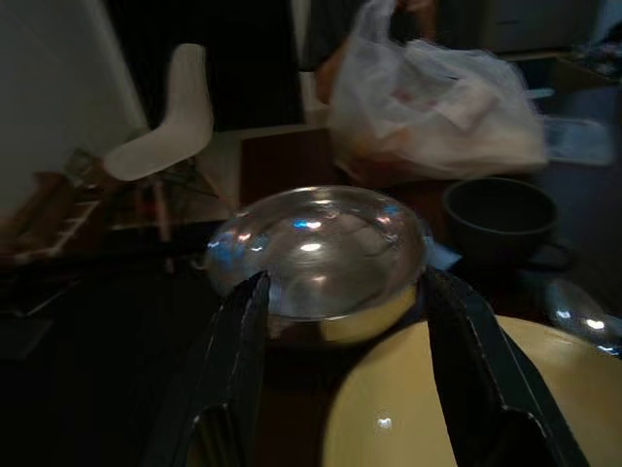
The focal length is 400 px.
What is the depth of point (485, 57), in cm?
52.2
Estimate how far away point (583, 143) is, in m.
0.562
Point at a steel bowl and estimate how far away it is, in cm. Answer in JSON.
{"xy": [340, 250], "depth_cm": 33.3}
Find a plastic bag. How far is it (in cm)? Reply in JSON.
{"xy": [422, 109], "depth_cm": 49.1}
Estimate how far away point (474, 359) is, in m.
0.073
